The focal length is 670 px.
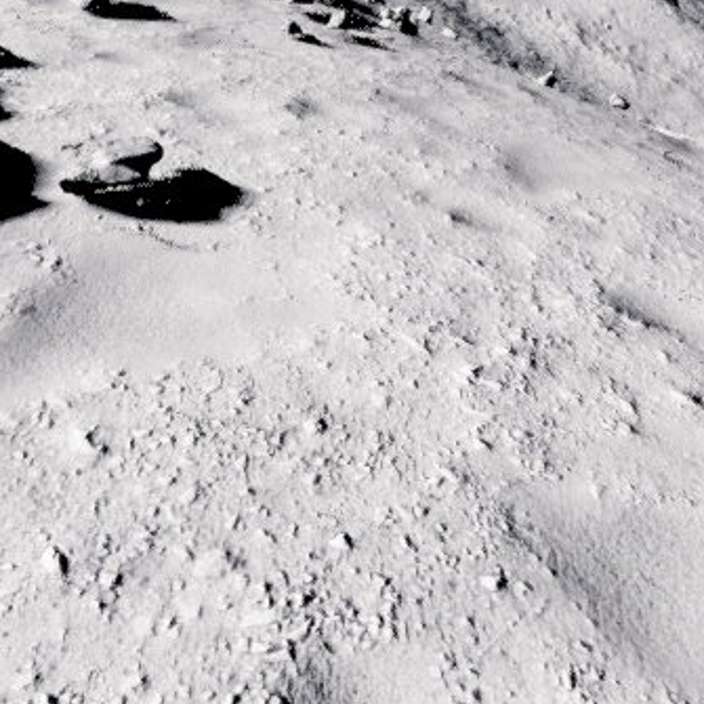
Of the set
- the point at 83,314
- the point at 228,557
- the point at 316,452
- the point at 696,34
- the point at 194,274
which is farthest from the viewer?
the point at 696,34

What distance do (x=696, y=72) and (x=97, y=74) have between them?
235 ft

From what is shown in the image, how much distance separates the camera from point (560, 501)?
2551 millimetres

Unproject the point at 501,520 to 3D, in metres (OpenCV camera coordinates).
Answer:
(0.56, 0.64, 2.42)

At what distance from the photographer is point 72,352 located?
298 centimetres

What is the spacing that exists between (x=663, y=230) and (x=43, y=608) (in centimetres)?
494

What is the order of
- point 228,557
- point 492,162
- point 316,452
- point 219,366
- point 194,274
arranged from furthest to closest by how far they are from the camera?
point 492,162 > point 194,274 > point 219,366 > point 316,452 > point 228,557

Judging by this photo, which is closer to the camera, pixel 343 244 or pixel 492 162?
pixel 343 244

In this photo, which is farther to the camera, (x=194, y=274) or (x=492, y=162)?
(x=492, y=162)

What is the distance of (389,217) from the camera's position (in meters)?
4.71

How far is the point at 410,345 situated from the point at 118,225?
1.87 meters

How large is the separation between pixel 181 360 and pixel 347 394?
0.75 metres

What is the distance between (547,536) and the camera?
7.81ft

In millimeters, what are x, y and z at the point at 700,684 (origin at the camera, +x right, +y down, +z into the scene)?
(1081, 1030, 1925)

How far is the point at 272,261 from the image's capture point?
3.94m

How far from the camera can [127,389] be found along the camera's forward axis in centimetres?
280

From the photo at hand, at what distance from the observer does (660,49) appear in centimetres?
6844

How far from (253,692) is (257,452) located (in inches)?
39.3

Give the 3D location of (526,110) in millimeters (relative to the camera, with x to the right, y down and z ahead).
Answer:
(1958, -2620, 8011)

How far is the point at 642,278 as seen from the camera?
444cm

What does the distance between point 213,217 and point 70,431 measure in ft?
6.83

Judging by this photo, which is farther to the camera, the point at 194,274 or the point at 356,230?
the point at 356,230

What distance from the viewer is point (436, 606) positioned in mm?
2058
